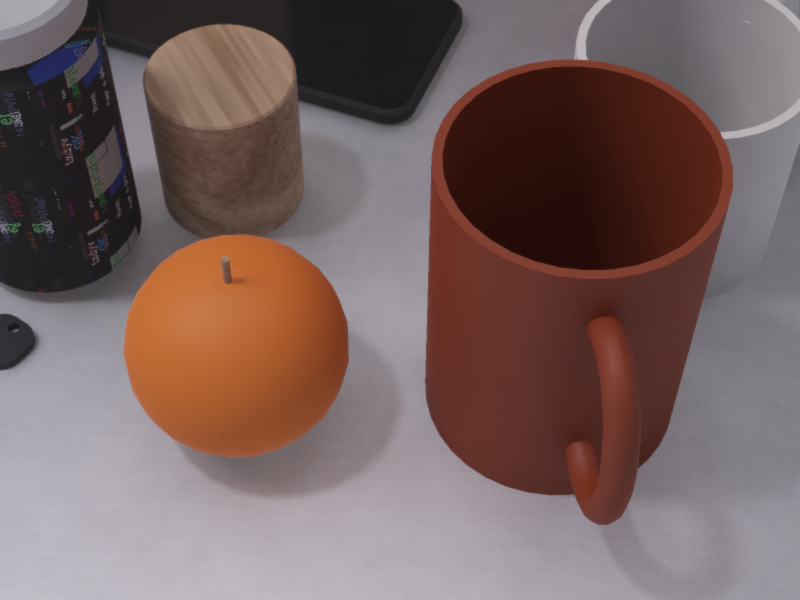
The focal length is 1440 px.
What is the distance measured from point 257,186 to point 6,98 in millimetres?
103

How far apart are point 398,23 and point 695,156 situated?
203mm

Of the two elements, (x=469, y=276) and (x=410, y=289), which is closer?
(x=469, y=276)

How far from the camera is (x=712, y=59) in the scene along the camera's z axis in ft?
1.69

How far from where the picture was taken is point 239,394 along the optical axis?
42.5 centimetres

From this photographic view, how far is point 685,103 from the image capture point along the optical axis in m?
0.41

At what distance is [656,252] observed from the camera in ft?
1.52

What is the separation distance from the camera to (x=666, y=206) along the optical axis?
0.45 metres

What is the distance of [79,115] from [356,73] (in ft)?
0.49

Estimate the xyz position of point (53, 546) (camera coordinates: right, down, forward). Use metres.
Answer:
(-0.108, 0.077, 0.450)

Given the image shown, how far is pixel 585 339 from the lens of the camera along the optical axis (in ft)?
1.30

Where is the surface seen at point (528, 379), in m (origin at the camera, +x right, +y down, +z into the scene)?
(0.037, 0.023, 0.414)

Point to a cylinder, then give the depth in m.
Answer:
(226, 130), 0.481 m

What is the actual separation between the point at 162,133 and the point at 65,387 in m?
0.09

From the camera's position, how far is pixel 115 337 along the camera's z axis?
19.67 inches

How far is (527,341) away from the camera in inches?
15.77

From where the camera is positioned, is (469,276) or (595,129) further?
(595,129)

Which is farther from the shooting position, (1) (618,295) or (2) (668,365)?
(2) (668,365)
